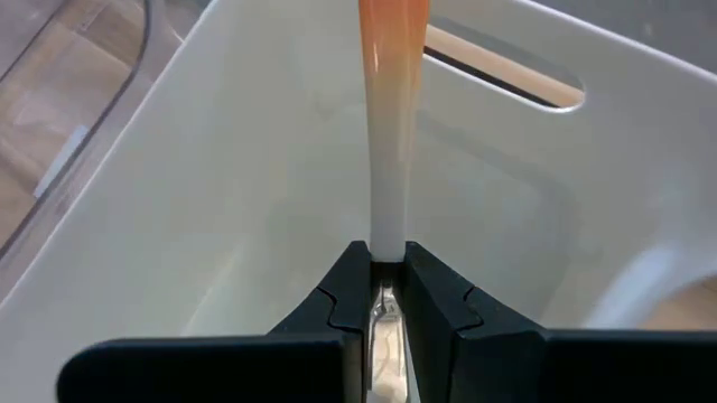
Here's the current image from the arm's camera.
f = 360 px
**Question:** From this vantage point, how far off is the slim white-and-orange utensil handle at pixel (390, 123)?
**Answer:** It's roughly 0.098 meters from the lens.

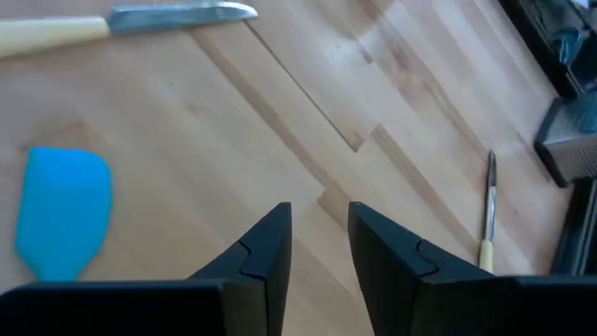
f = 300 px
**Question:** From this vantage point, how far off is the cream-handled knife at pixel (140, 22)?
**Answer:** It's roughly 0.193 meters from the lens.

